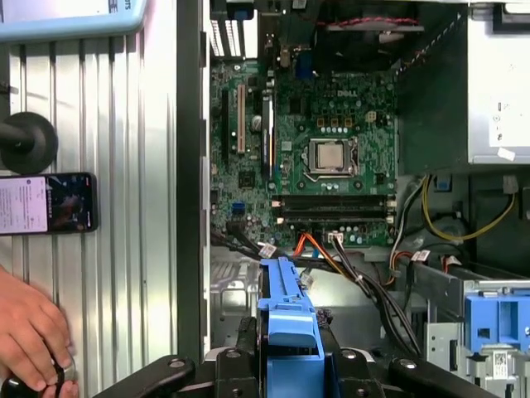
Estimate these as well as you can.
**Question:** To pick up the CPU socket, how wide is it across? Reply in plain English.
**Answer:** The physical width of the CPU socket comes out to 6.6 cm.

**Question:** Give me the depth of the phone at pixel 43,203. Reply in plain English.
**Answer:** Seen from the camera, the phone at pixel 43,203 lies at a depth of 42.6 cm.

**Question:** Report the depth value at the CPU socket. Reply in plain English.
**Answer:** From where the picture was taken, the CPU socket is about 42.5 cm away.

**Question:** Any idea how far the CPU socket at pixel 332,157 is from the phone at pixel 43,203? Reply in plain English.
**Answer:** Between the CPU socket at pixel 332,157 and the phone at pixel 43,203, the distance is 38.3 cm.

